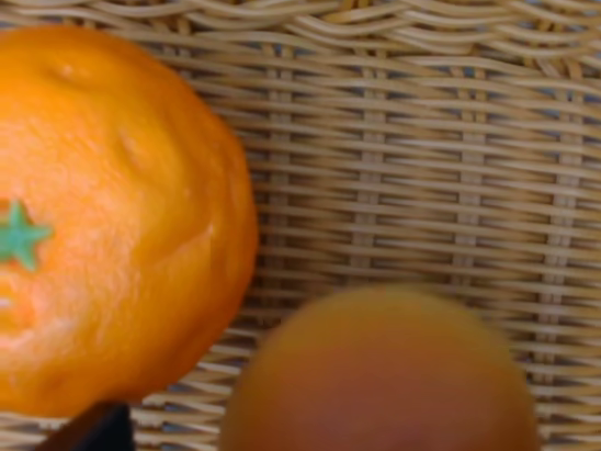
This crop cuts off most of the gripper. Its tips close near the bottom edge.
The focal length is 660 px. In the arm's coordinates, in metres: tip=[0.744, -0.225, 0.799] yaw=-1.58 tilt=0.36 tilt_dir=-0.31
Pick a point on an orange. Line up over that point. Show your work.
Orange: at (127, 213)
Going straight down, the gripper lands at: (339, 358)
Offset right in the image ~ -0.043 m
Offset up in the image ~ 0.040 m
Image right, in the arm's axes = (cos(yaw), sin(yaw)) = (cos(-1.58), sin(-1.58)) = (-0.009, -1.000)
Image up, in the arm's axes = (-sin(yaw), cos(yaw)) = (1.000, -0.009)
Move = offset right * image right + offset up * image up = -0.043 * (-0.009, -1.000) + 0.040 * (1.000, -0.009) = (0.040, 0.043) m
New position = tip + move = (0.744, -0.225) + (0.040, 0.043) = (0.784, -0.182) m
Distance to move = sqrt(0.040**2 + 0.043**2) = 0.059 m
Already lined up (within 0.02 m)? 0.059 >= 0.02, so no
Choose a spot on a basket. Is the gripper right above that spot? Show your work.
Basket: at (490, 148)
Going straight down, the gripper lands at: (339, 358)
Offset right in the image ~ 0.042 m
Offset up in the image ~ 0.059 m
Image right, in the arm's axes = (cos(yaw), sin(yaw)) = (cos(-1.58), sin(-1.58)) = (-0.009, -1.000)
Image up, in the arm's axes = (-sin(yaw), cos(yaw)) = (1.000, -0.009)
Move = offset right * image right + offset up * image up = 0.042 * (-0.009, -1.000) + 0.059 * (1.000, -0.009) = (0.059, -0.043) m
New position = tip + move = (0.744, -0.225) + (0.059, -0.043) = (0.803, -0.268) m
Distance to move = sqrt(0.059**2 + (-0.043)**2) = 0.073 m
Lined up (within 0.02 m)? 0.073 >= 0.02, so no
